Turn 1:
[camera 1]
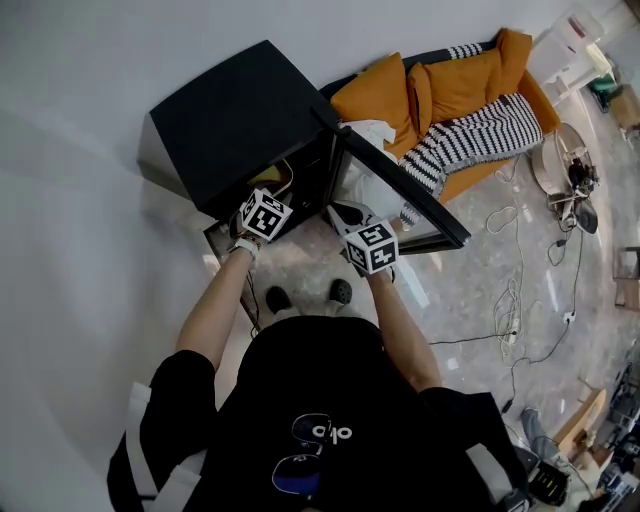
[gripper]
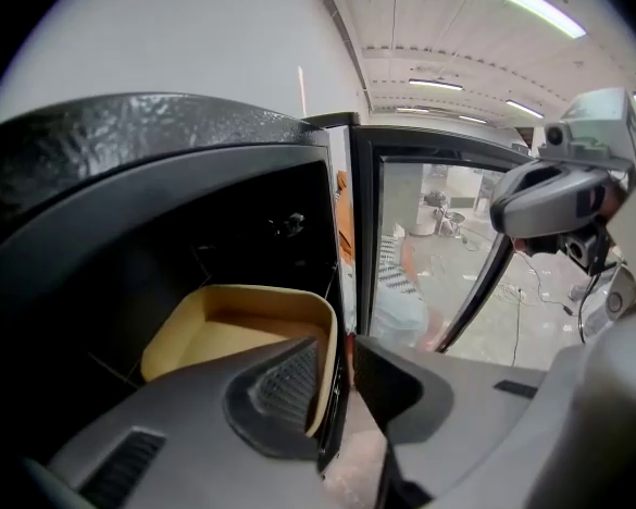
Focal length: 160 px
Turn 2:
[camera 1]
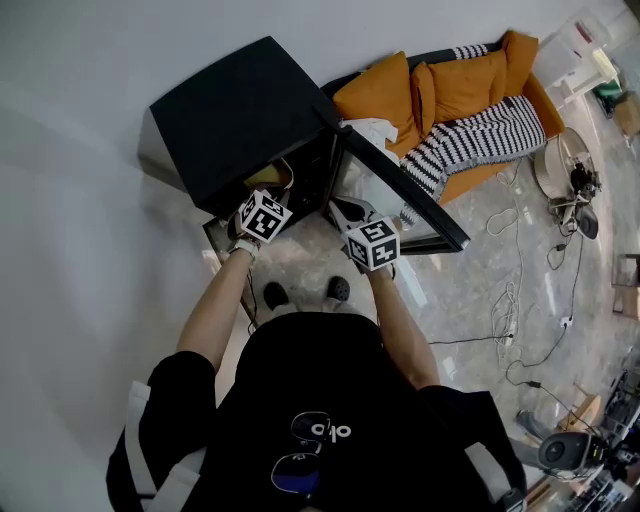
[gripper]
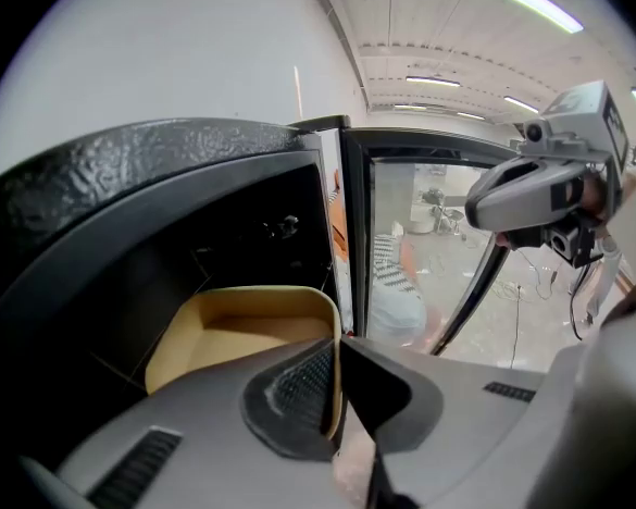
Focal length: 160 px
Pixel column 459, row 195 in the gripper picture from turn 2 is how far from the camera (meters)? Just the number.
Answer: 0.211
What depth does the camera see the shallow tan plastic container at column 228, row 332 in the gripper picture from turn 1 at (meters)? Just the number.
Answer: 0.151
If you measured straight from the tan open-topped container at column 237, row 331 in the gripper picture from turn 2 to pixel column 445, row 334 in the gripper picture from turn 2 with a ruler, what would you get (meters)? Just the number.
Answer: 0.644
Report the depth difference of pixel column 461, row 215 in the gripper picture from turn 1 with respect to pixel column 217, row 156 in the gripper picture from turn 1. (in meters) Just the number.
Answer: 0.179
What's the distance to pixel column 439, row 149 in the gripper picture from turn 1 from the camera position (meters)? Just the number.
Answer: 0.151
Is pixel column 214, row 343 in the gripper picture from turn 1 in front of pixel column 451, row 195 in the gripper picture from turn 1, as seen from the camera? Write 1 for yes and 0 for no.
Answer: 1
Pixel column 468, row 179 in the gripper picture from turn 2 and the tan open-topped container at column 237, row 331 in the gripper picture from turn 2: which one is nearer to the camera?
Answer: tan open-topped container at column 237, row 331 in the gripper picture from turn 2
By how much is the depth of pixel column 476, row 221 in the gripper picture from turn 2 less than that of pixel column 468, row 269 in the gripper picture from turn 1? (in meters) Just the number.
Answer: 0.213
